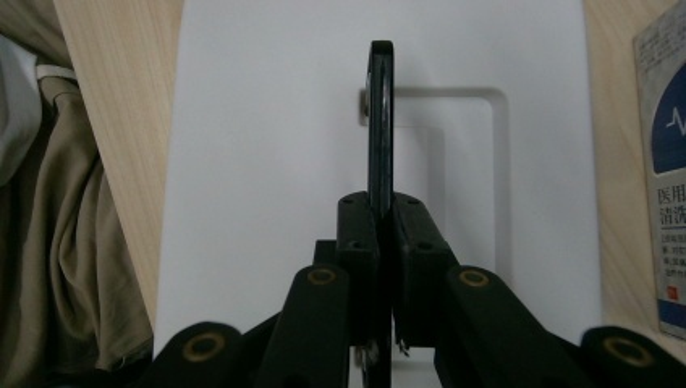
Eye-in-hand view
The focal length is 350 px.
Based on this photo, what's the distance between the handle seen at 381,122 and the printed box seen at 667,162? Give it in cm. 13.7 cm
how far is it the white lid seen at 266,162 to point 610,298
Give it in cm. 16.6 cm
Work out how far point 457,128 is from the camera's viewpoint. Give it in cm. 15.3 cm
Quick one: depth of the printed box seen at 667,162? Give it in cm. 14.7 cm
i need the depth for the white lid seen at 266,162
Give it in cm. 15.9 cm
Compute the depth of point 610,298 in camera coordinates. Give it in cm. 15.7 cm
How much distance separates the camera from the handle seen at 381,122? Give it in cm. 9.4 cm
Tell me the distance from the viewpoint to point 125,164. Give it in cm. 19.2 cm
